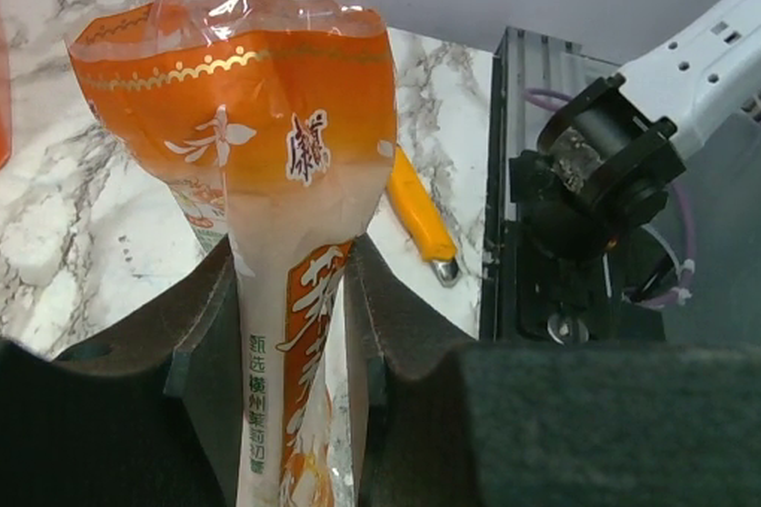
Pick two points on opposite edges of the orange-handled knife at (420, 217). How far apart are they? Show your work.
True size ≈ 2.9 cm
Opposite edges: (405, 226), (436, 209)
Size in the image = sqrt((436 - 405)^2 + (226 - 209)^2) = 35 px
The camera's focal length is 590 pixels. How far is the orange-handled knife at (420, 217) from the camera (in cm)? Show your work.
Depth = focal length * true size / size in the image = 590 * 2.9 / 35 = 48.9 cm
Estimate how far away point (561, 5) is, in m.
0.666
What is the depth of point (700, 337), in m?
0.447
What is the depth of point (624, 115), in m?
0.387
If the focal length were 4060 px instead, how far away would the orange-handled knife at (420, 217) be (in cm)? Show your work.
Depth = focal length * true size / size in the image = 4060 * 2.9 / 35 = 336.4 cm
